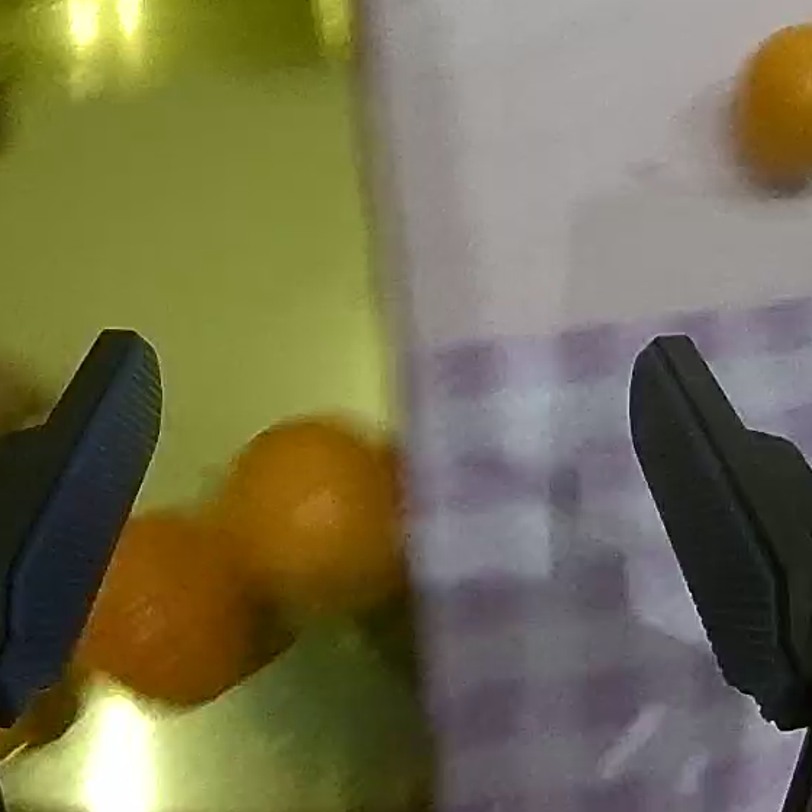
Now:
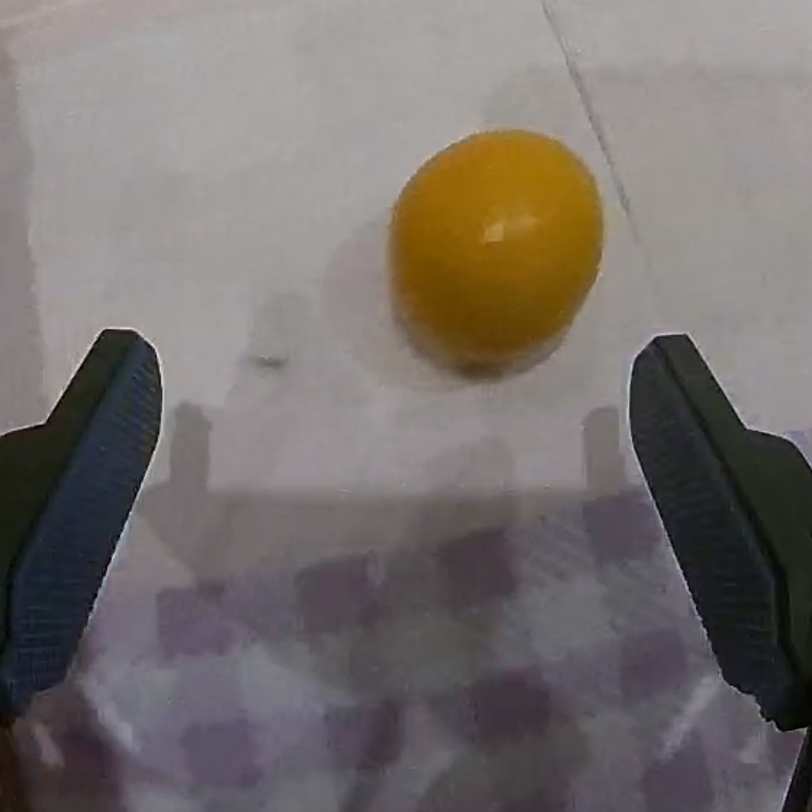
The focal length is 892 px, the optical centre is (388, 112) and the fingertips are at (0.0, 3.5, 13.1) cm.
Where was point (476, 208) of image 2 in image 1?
[801, 65]
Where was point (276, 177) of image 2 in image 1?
[635, 49]
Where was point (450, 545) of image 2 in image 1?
[770, 309]
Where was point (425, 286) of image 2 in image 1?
[765, 116]
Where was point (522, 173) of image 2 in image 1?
out of view
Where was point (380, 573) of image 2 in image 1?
[722, 325]
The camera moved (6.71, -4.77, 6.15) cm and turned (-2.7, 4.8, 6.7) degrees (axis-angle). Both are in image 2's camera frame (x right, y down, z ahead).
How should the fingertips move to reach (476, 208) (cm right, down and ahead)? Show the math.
Match in image 1: (801, 65)
Lens distortion: too large to triangulate
Depth by eye ≈ 13.8 cm
Right of the camera = (x − centre x) × depth / focal length = (476 − 388) × 13.8 / 892 = 1.4 cm
Down from the camera = (y − centre y) × depth / focal length = (208 − 112) × 13.8 / 892 = 1.5 cm
Offset = (right, down, depth) − fingertips = (1.4, 1.5, 13.8) − (0.0, 3.5, 13.1) = (1.4, -2.0, 0.7) cm
Between the fingers? maybe
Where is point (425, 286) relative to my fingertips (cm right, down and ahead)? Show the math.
Match in image 1: (765, 116)
Lens distortion: too large to triangulate
Depth by eye ≈ 13.9 cm
Right of the camera = (x − centre x) × depth / focal length = (425 − 388) × 13.9 / 892 = 0.6 cm
Down from the camera = (y − centre y) × depth / focal length = (286 − 112) × 13.9 / 892 = 2.7 cm
Offset = (right, down, depth) − fingertips = (0.6, 2.7, 13.9) − (0.0, 3.5, 13.1) = (0.6, -0.8, 0.8) cm
Between the fingers? maybe
